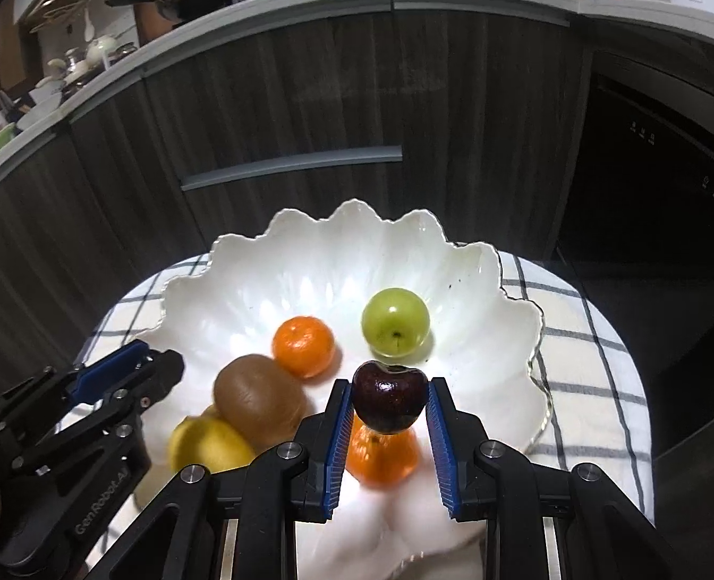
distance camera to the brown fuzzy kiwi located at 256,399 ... 18cm.
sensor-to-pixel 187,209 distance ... 83cm.
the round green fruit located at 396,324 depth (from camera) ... 21cm.
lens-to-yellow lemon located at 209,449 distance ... 15cm.
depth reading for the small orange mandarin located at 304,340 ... 22cm.
